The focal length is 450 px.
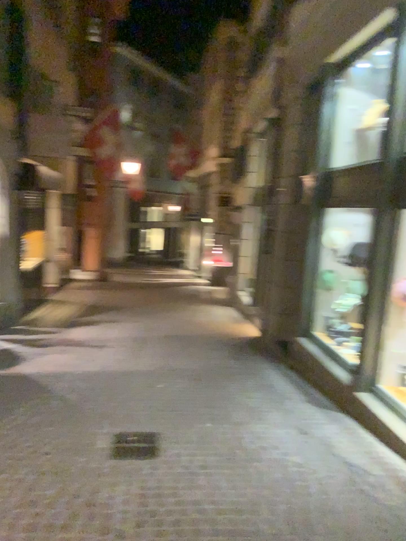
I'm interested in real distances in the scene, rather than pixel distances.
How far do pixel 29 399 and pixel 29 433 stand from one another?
0.78 metres

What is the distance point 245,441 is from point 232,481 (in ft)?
2.26

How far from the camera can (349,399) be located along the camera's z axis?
458cm

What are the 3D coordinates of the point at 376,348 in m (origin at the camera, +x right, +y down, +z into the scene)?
(1.79, 0.87, 4.62)

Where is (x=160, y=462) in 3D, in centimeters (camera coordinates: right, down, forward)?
(-32, 152, 343)

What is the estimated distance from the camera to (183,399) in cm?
480

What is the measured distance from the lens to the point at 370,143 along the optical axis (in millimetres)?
4531

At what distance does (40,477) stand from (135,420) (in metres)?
1.20

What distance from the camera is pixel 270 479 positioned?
3.24 meters

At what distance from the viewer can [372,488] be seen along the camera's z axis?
3184mm

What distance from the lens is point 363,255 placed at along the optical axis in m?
4.66

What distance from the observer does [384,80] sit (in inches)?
173

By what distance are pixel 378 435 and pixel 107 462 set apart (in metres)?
2.36

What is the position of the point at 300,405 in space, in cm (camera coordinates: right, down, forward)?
(105, 151, 479)

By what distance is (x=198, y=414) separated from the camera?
175 inches

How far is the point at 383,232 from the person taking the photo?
14.4ft
